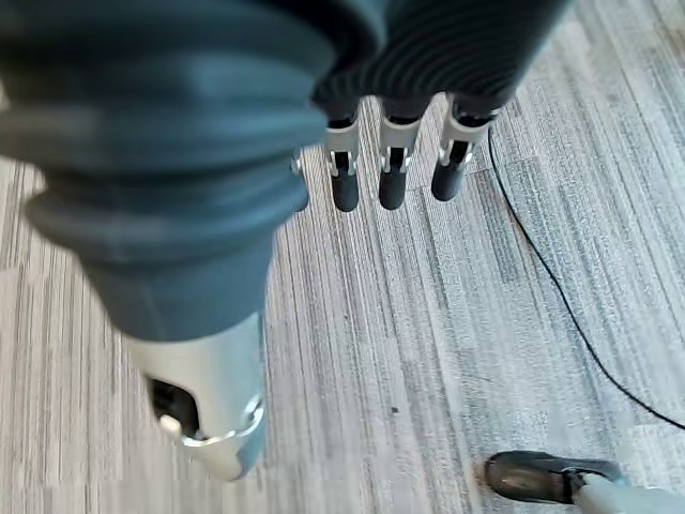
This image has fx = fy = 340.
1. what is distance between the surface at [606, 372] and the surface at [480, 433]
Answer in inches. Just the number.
8.6
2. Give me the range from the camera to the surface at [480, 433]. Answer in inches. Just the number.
22.0
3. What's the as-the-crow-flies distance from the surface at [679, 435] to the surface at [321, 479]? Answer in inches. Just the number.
22.0
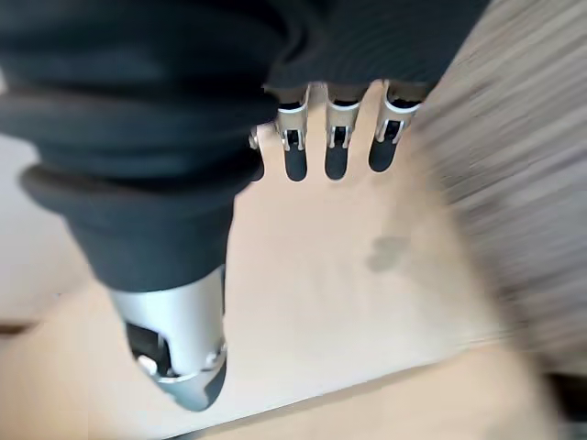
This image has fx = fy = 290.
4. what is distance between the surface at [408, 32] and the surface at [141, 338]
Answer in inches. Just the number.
3.5
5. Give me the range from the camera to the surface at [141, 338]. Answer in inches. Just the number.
2.5
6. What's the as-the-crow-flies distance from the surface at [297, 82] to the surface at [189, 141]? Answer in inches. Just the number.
1.5
